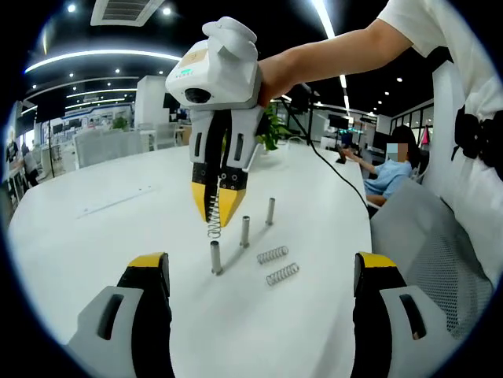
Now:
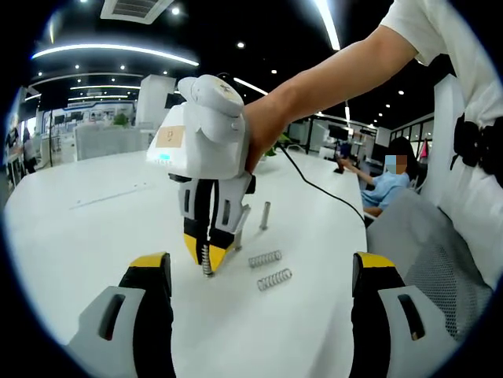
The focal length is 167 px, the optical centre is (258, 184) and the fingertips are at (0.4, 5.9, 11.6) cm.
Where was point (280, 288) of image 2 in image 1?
[288, 283]
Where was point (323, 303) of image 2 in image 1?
[329, 296]
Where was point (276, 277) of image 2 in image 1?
[284, 272]
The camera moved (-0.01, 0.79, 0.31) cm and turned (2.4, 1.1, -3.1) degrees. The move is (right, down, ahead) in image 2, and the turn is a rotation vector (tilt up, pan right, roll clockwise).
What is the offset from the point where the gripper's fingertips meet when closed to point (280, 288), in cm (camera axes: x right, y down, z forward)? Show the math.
In image 1: (288, 283)
Lens distortion: too large to triangulate
Depth by eye ≈ 19.7 cm
Right of the camera ≈ 3.1 cm
Down from the camera ≈ 14.4 cm
From the fingertips = (right, down, depth) - fingertips = (3.1, 14.4, 19.7) - (0.4, 5.9, 11.6) = (2.7, 8.5, 8.1) cm
Between the fingers? no
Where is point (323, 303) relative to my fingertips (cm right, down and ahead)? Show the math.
In image 1: (329, 296)
Lens distortion: too large to triangulate
Depth by eye ≈ 17.2 cm
Right of the camera ≈ 8.9 cm
Down from the camera ≈ 16.2 cm
From the fingertips = (right, down, depth) - fingertips = (8.9, 16.2, 17.2) - (0.4, 5.9, 11.6) = (8.5, 10.3, 5.6) cm
Between the fingers? no
